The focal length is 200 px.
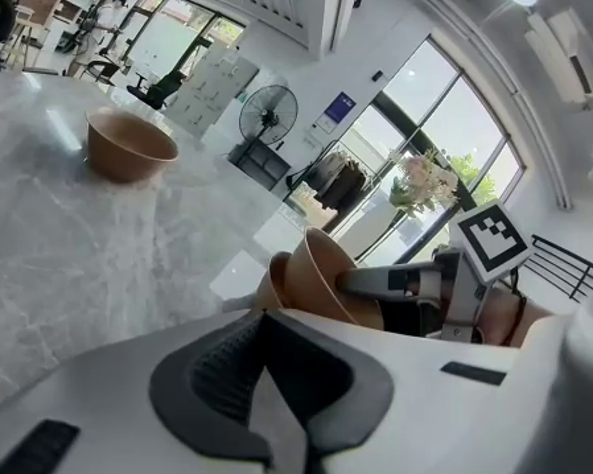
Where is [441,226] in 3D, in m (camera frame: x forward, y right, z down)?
(3.764, 2.981, -0.151)

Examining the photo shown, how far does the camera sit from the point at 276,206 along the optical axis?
537mm

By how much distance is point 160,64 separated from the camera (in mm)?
2556

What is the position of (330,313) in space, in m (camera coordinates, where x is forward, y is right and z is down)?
(0.153, 0.027, 0.059)

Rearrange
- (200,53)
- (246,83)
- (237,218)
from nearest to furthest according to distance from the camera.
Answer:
(237,218) → (246,83) → (200,53)

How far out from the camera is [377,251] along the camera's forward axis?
4002mm

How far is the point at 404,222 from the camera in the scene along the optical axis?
378.5 centimetres

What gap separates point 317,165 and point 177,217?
3.17m

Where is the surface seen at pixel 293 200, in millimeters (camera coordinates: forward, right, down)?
(3610, -41, -673)

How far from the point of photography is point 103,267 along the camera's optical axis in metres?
0.10

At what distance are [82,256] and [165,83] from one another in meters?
4.06

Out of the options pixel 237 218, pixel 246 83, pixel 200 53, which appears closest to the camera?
pixel 237 218

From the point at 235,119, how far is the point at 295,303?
299.2 centimetres

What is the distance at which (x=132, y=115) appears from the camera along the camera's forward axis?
0.18 meters

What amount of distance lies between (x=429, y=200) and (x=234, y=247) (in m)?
0.49

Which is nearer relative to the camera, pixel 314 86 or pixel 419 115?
pixel 314 86

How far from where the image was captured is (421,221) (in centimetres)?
377.6

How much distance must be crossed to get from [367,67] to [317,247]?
379.2 cm

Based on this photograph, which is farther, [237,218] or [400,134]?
[400,134]

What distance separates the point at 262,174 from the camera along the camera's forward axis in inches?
120.74

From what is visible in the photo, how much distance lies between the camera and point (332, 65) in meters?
2.56

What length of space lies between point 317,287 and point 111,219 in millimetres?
187
